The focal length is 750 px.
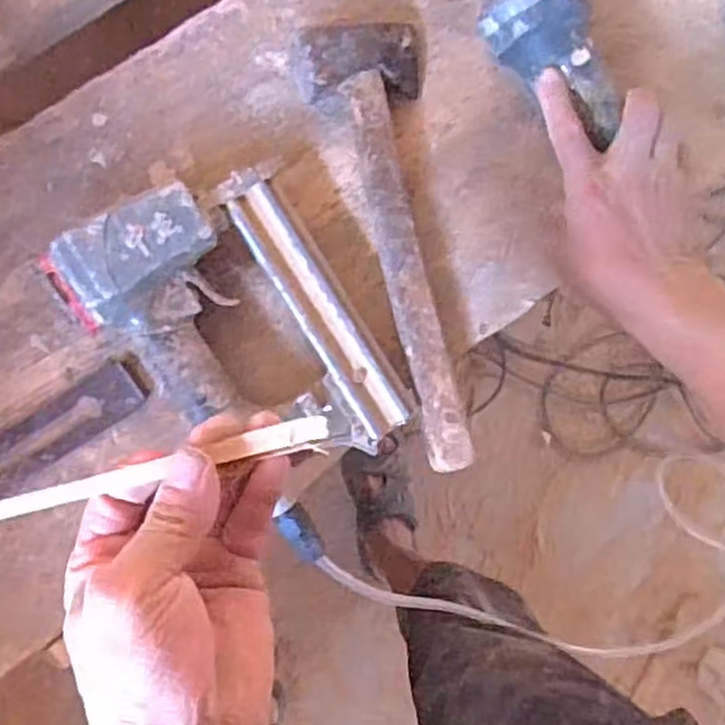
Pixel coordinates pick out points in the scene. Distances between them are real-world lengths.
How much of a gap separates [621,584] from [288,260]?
43.14 inches

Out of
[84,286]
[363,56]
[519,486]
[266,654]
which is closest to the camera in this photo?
[266,654]

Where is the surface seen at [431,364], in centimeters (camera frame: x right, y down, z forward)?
(5.0, 0.2, 54.4)

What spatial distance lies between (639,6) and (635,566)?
104.0 centimetres

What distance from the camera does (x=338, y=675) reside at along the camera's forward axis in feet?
4.271

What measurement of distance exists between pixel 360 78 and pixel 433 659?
531 mm

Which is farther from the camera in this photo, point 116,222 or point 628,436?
point 628,436

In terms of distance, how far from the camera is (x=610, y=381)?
1.306 metres

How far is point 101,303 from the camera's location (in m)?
0.471

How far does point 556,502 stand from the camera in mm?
1315

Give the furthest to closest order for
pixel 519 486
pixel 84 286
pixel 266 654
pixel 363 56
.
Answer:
pixel 519 486 > pixel 363 56 > pixel 84 286 > pixel 266 654

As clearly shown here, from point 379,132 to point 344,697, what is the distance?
1065 millimetres

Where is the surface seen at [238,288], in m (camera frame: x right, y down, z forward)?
(-0.088, -0.053, 0.540)

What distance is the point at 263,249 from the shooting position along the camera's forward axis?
0.516 metres

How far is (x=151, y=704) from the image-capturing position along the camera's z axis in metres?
0.272

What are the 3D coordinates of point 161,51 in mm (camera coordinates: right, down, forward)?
(-144, -222, 538)

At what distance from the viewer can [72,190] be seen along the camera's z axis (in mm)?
530

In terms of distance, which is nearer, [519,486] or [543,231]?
[543,231]

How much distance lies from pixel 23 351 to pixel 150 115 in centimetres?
18.9

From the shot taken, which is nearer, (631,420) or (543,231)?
(543,231)

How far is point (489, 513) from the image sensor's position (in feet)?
4.254

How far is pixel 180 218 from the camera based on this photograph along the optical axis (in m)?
0.481

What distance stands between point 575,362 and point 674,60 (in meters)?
0.742
